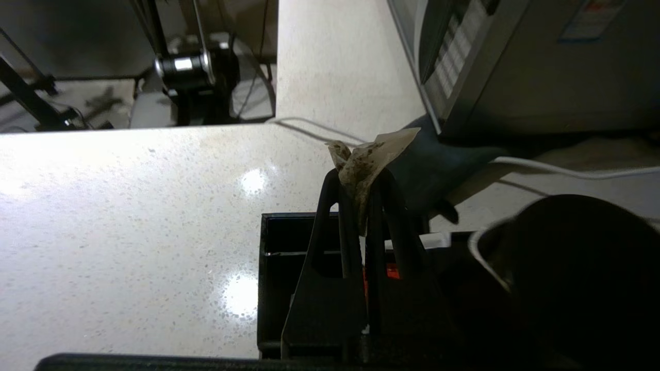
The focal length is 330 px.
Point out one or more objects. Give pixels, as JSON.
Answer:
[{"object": "crumpled tea bag", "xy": [368, 157]}]

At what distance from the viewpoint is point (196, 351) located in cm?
33.7

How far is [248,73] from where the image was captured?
1.351m

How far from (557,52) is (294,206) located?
1.081 feet

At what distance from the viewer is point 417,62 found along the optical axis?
45.9cm

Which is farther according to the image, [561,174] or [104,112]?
[104,112]

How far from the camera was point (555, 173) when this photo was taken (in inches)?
17.81

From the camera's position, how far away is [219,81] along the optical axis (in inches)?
49.85

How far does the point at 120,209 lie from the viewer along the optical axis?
41.9cm

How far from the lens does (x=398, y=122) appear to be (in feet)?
1.619

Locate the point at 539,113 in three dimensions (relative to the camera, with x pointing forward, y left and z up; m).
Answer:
(0.404, -0.255, 0.090)

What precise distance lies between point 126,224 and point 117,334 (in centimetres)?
12.7

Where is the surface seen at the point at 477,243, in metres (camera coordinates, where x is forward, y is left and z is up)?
(0.216, -0.095, -0.037)

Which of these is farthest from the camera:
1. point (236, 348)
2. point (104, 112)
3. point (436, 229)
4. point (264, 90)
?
point (104, 112)

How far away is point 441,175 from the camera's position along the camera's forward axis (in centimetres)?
40.4

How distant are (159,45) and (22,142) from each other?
39.96 inches

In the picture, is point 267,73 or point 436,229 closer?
point 436,229

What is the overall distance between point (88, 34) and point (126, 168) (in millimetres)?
1272
